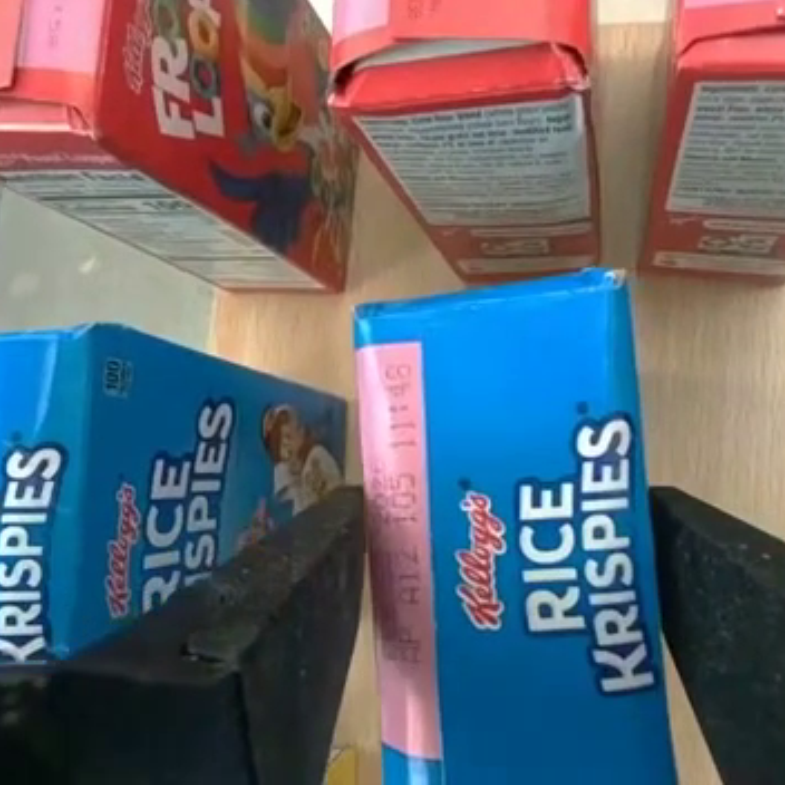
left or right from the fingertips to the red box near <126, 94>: left
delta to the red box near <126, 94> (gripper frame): left 0.066 m / up 0.061 m / forward 0.041 m
